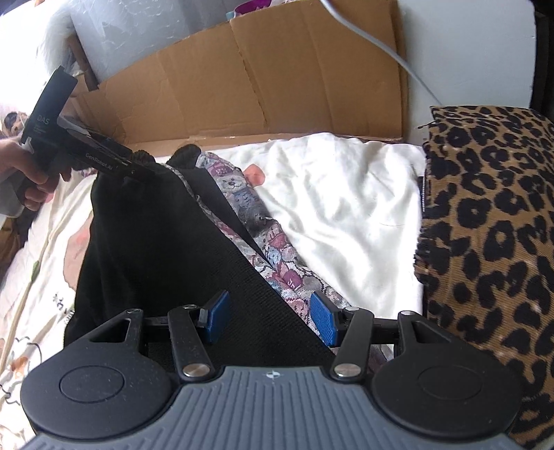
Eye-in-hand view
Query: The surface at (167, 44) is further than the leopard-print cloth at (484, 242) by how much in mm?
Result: around 292 mm
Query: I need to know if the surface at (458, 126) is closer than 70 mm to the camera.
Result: no
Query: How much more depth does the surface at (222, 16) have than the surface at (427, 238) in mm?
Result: around 244 mm
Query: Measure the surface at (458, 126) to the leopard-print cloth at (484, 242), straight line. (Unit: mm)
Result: around 118 mm
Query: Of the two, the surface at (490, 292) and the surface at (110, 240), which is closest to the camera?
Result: the surface at (490, 292)
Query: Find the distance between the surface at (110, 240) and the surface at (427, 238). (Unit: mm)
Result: around 305 mm
